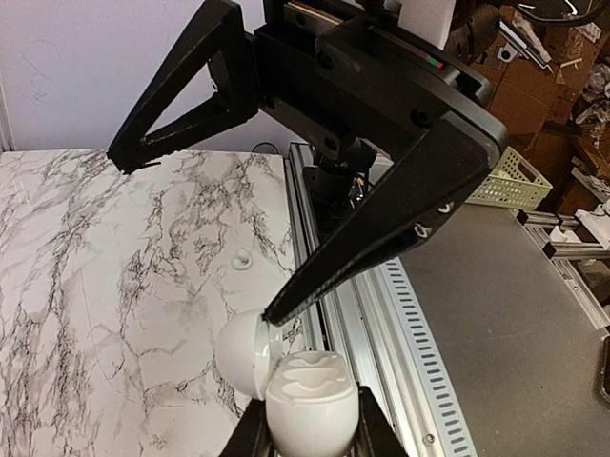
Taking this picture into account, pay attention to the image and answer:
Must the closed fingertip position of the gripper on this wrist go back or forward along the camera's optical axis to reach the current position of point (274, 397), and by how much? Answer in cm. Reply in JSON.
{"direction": "back", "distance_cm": 2.4}

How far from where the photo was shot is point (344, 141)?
136 millimetres

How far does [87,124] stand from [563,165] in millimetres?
3310

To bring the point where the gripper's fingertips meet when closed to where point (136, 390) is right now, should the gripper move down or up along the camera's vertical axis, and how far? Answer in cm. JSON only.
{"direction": "down", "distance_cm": 9.7}

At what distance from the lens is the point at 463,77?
0.298ft

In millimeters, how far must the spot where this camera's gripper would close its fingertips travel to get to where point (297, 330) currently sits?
258

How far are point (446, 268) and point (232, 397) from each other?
0.36 m

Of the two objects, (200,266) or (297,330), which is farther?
(200,266)

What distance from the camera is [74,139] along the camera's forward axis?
0.58 metres

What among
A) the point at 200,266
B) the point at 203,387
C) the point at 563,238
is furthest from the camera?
the point at 563,238

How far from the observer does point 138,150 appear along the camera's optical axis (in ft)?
0.38

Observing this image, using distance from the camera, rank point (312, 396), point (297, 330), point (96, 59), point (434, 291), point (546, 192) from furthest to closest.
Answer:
1. point (546, 192)
2. point (96, 59)
3. point (434, 291)
4. point (297, 330)
5. point (312, 396)

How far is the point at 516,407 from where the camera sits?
29.7cm

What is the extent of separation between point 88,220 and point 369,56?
0.48 metres

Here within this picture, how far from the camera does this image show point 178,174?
53.7 centimetres

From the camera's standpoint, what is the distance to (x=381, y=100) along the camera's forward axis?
0.322ft

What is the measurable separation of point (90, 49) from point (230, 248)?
520 mm

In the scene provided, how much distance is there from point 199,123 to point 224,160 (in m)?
0.48

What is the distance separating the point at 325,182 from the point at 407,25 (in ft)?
1.30

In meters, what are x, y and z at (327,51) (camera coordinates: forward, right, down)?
(0.096, 0.005, -0.062)

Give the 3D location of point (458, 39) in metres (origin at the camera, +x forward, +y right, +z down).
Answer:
(0.122, 0.070, -0.093)

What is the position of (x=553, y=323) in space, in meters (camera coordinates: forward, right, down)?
(0.410, 0.395, 0.144)

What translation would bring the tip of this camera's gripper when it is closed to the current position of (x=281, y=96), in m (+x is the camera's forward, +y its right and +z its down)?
(0.050, -0.015, -0.119)

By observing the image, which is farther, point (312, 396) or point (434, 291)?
point (434, 291)

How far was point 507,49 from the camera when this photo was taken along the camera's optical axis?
0.61m

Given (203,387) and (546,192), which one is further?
(546,192)

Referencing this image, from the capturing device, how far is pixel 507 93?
182.6 centimetres
